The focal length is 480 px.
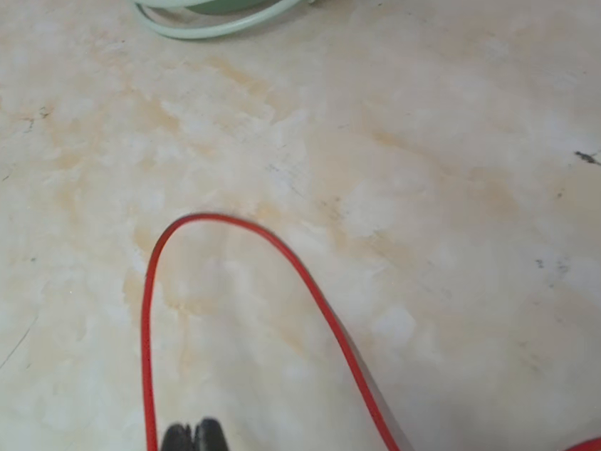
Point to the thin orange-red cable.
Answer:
(146, 321)

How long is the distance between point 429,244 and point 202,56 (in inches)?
6.90

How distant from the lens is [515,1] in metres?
0.31

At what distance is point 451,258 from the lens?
22.7 centimetres

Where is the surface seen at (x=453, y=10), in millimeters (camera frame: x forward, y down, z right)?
(306, -123, 88)

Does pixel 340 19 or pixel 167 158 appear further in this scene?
pixel 340 19

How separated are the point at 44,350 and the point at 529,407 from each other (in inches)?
7.69

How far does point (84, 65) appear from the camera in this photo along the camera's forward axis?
0.30 metres

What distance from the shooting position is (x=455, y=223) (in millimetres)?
235

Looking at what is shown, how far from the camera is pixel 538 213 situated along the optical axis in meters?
0.24

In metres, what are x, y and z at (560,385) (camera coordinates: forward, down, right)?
(0.203, 0.051, 0.088)

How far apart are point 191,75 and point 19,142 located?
0.383 feet

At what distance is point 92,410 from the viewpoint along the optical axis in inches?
7.73

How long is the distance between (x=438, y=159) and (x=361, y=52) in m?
0.08

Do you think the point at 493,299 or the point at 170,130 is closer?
the point at 493,299

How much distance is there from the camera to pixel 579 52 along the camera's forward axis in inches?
11.15

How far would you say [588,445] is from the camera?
0.19m
